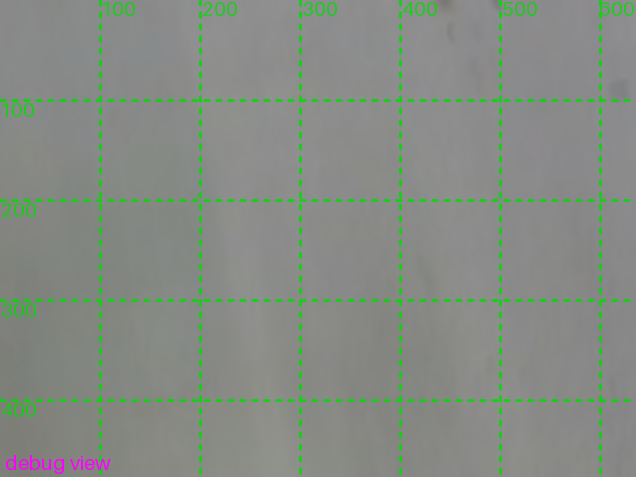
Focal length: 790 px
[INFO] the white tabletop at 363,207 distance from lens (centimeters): 24
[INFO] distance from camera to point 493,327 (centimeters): 23
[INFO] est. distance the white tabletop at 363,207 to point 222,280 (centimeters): 5
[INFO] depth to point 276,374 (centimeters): 23
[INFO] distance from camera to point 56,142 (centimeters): 25
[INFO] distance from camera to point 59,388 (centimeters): 23
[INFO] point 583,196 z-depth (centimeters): 23
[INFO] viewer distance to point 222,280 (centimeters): 23
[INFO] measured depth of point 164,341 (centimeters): 23
